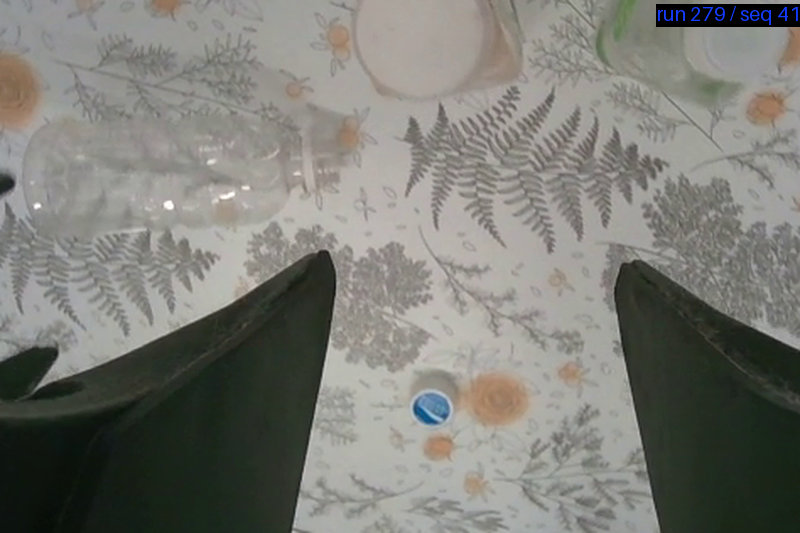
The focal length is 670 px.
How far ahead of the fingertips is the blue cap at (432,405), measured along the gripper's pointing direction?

The blue cap at (432,405): 8.5 cm.

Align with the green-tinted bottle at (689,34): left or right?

Right.

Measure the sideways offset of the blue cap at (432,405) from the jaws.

Just about 3.0 cm left.

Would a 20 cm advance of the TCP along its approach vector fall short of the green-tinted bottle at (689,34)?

Nope.

